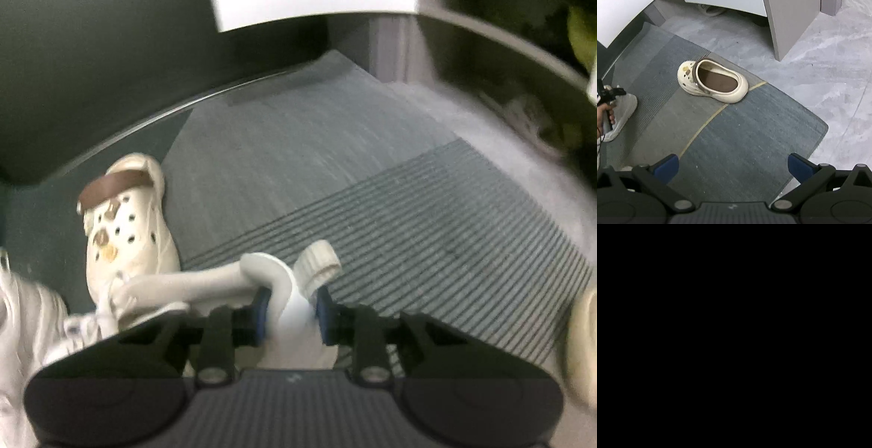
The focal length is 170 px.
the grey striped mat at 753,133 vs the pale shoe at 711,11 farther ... pale shoe
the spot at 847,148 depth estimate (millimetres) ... 373
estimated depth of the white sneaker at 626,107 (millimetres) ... 617
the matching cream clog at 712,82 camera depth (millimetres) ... 511
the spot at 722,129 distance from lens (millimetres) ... 495
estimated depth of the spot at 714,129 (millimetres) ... 503
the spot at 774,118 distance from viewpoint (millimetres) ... 461
